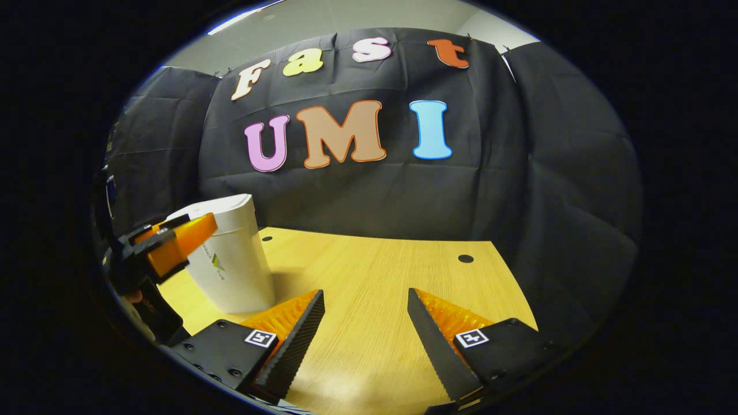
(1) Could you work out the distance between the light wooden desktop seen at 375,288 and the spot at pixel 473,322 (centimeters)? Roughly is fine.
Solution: Best guess: 38 centimeters.
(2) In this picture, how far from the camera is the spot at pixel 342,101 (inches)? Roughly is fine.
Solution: The camera is 26 inches from the spot at pixel 342,101.
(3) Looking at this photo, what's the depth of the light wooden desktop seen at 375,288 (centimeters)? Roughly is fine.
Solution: About 45 centimeters.
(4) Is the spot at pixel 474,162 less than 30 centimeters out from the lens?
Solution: no
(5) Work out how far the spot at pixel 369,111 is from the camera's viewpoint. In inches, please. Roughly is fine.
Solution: It's about 26 inches away.
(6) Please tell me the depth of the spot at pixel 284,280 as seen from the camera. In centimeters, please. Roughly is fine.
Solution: It's about 49 centimeters away.
